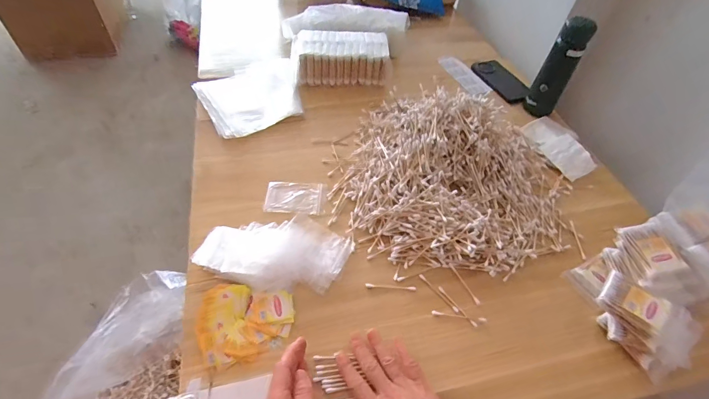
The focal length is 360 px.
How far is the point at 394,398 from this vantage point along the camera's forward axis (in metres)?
0.392

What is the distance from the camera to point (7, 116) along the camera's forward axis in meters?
1.409

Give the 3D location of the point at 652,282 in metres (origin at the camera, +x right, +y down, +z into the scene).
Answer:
(0.367, 0.103, 0.445)

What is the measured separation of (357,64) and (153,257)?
80.1 centimetres

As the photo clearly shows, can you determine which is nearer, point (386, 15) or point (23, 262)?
point (386, 15)

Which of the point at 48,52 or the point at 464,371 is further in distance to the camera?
the point at 48,52

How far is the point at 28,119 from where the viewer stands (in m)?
1.422

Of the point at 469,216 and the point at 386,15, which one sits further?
the point at 386,15

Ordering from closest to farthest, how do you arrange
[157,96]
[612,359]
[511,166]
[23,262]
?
[612,359], [511,166], [23,262], [157,96]

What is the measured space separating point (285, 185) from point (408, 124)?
24.0 centimetres

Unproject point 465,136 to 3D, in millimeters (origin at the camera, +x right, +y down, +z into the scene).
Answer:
(187, -107, 608)

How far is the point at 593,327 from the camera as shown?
1.543 ft

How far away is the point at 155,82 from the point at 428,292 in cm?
165.3

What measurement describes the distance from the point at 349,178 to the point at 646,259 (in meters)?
0.425

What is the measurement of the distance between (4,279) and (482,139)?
59.68 inches

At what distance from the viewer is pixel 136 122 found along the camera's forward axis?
58.11 inches

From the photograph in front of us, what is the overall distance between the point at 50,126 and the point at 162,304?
1122mm

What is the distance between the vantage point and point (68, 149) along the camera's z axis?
1402 millimetres

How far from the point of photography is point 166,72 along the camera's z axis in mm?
1666

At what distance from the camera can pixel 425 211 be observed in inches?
21.24

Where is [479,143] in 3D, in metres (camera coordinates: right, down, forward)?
(0.204, -0.091, 0.588)

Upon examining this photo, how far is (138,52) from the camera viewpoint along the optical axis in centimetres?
169.4

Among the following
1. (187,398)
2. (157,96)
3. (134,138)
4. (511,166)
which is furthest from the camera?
(157,96)
